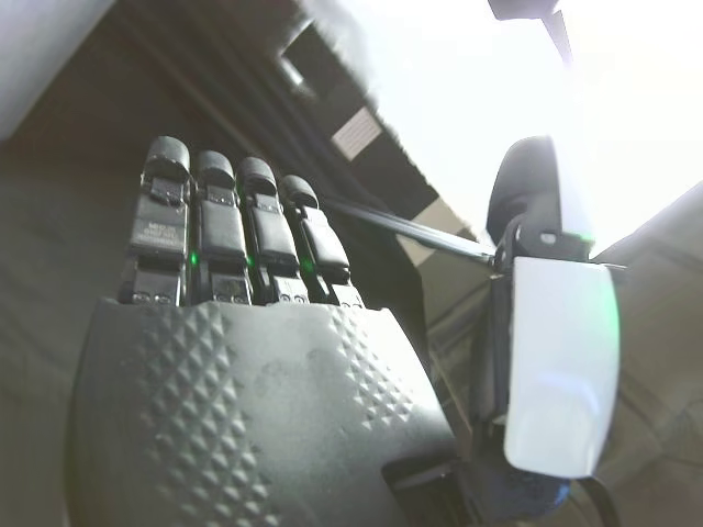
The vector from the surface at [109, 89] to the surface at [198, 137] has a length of 0.148 meters.
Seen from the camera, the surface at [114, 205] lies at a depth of 0.560 meters.
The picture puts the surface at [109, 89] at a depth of 0.534 meters.
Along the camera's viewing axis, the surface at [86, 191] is 0.538 meters out.
